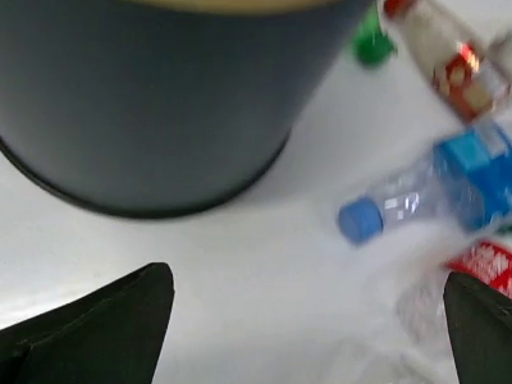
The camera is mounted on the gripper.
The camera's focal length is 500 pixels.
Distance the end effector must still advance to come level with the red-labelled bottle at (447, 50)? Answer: 12.3 inches in the pointing direction.
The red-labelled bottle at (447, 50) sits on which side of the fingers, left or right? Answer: Right, no doubt.
